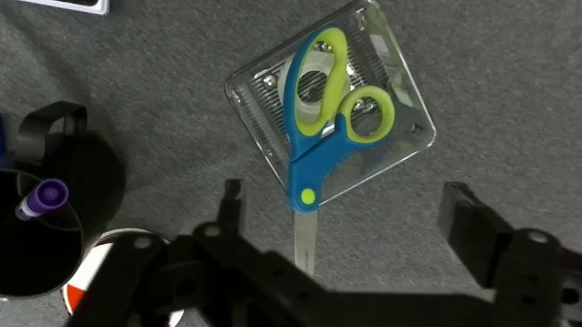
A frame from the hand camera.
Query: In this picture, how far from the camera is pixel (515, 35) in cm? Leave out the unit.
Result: 32.0
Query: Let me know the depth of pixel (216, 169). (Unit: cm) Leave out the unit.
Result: 32.8
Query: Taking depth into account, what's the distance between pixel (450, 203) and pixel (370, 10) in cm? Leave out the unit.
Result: 18.7
